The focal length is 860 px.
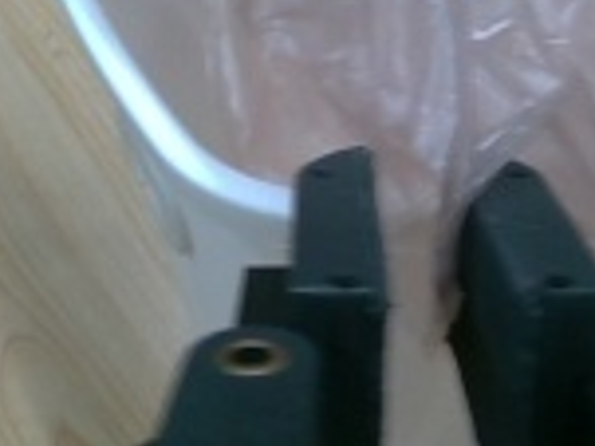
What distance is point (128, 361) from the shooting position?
0.968 ft

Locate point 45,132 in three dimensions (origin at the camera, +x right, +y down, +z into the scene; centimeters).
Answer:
(-10.8, -4.0, 37.2)

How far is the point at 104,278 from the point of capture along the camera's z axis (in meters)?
0.319

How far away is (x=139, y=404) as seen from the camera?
0.284 metres

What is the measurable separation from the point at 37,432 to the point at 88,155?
0.124m

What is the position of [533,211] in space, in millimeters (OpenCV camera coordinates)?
(26, -1, 91)

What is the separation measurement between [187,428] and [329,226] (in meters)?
0.030

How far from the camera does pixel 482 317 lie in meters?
0.088

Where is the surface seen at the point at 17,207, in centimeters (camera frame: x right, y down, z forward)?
(-11.0, -0.7, 34.4)

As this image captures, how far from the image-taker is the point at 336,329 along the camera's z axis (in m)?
0.077

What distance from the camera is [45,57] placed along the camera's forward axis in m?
0.406

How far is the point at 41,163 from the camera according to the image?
1.180 feet

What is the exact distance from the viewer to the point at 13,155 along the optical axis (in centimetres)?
36.3

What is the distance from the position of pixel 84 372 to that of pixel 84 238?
0.195ft

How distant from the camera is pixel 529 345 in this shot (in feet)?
0.254
